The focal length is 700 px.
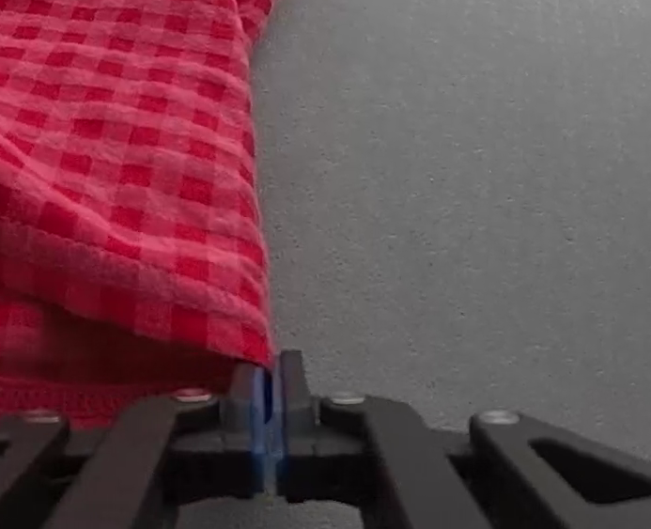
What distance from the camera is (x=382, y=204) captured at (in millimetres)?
229

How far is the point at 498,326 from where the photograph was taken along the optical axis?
0.217 m

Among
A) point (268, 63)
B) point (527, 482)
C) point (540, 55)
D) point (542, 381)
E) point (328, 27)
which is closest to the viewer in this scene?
point (527, 482)

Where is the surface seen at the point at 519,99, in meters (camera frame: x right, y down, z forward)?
(0.086, -0.071, 0.291)

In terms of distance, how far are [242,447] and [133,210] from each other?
84 mm

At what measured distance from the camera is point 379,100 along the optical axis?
0.259 metres

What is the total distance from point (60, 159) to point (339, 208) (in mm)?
91

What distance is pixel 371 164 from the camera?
0.238 meters

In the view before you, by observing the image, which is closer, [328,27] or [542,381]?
[542,381]

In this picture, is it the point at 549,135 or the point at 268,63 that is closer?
the point at 268,63

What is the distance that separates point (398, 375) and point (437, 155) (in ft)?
0.304

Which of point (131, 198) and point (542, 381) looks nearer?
point (131, 198)

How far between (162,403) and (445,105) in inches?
7.99

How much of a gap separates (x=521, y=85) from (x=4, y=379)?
246 mm

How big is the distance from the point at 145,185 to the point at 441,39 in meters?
0.178

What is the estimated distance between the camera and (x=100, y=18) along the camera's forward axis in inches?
8.29

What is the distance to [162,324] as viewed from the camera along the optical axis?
0.144 m

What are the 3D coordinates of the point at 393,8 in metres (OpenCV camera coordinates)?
(0.031, -0.114, 0.298)

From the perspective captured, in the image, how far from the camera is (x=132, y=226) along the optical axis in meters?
0.159

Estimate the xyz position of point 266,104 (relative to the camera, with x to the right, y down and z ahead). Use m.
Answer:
(-0.020, -0.055, 0.237)

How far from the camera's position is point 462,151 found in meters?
0.257

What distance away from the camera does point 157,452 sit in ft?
0.270

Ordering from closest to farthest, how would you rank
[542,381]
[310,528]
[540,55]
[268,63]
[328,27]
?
[310,528] < [542,381] < [268,63] < [328,27] < [540,55]
